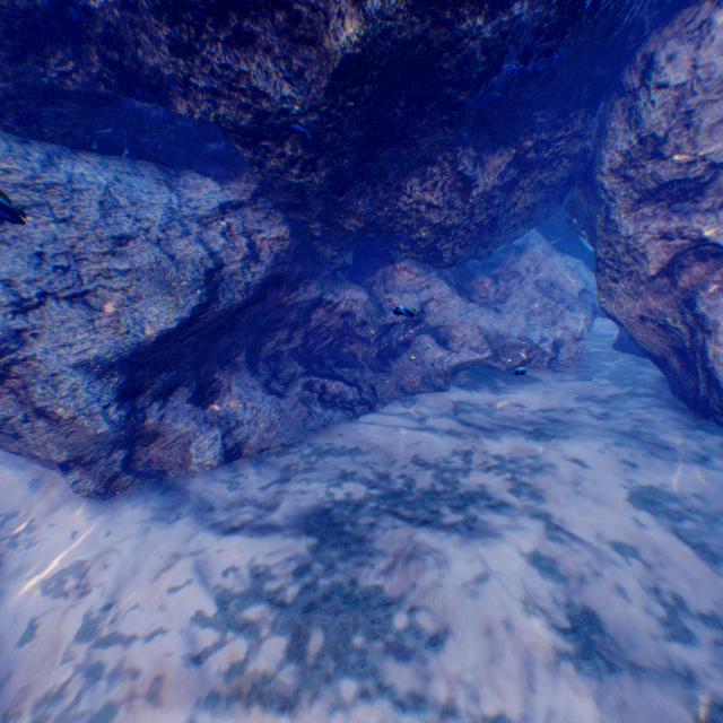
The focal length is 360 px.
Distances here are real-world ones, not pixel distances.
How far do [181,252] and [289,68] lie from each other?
2150 mm

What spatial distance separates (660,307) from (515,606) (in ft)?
13.8

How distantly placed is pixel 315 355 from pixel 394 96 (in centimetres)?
383

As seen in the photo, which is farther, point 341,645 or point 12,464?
point 12,464

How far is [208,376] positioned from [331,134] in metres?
3.22

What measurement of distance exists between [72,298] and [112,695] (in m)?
3.32

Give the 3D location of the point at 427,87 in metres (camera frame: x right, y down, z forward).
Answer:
(0.59, -2.44, 3.21)

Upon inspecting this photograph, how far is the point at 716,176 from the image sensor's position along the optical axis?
3941 millimetres

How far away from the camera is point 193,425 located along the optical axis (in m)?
4.46

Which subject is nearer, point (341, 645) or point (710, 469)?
point (341, 645)

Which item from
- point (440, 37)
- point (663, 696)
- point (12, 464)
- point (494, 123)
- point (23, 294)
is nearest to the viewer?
point (663, 696)

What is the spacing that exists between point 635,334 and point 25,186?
728 cm

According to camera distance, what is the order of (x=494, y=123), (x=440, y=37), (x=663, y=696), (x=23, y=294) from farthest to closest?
(x=494, y=123) → (x=23, y=294) → (x=440, y=37) → (x=663, y=696)

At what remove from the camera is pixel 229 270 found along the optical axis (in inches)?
171

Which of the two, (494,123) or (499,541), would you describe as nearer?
(499,541)

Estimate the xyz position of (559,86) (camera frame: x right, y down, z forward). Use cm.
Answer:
(213, -295, 388)

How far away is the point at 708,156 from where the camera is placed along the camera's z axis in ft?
12.6

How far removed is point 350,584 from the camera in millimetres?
2707

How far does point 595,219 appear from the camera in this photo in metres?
4.70

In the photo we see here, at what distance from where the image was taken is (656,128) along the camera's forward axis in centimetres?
385

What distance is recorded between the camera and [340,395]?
5.58m

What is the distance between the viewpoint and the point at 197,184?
4281 mm

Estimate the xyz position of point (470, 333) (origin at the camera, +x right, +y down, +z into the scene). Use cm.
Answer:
(192, -49, 638)
